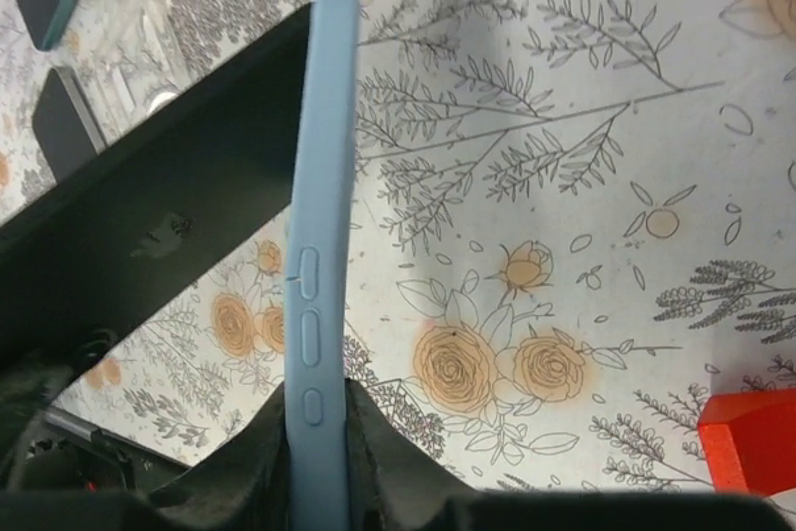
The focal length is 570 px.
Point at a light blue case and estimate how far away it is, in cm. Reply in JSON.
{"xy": [324, 154], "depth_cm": 13.0}
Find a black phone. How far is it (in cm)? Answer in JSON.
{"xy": [65, 125], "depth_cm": 39.7}
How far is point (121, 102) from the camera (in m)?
0.36
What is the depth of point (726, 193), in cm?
16.5
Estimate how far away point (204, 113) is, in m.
0.15
